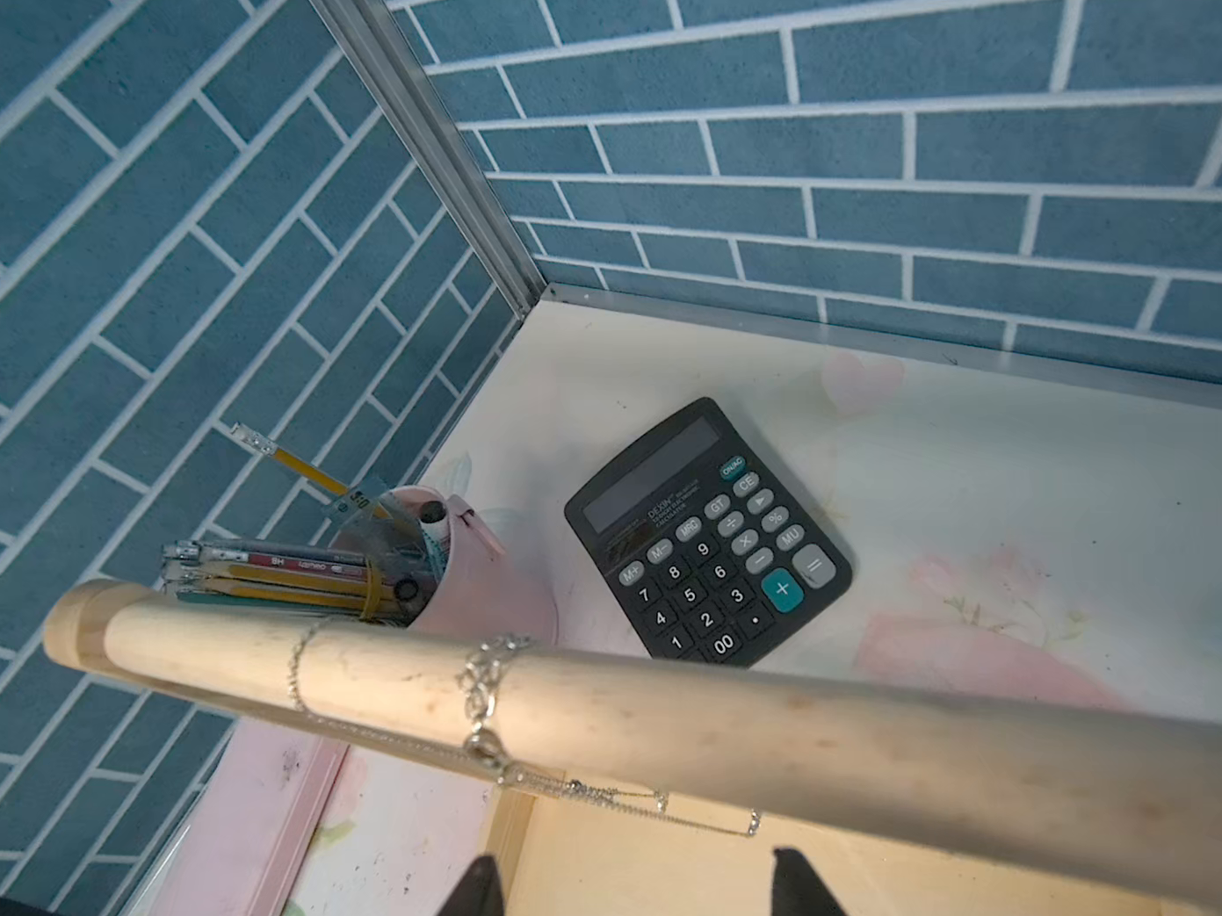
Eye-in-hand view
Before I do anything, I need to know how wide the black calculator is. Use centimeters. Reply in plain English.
The estimated width of the black calculator is 11.8 centimeters.
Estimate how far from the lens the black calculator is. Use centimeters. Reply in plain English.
The estimated depth of the black calculator from the camera is 34.7 centimeters.
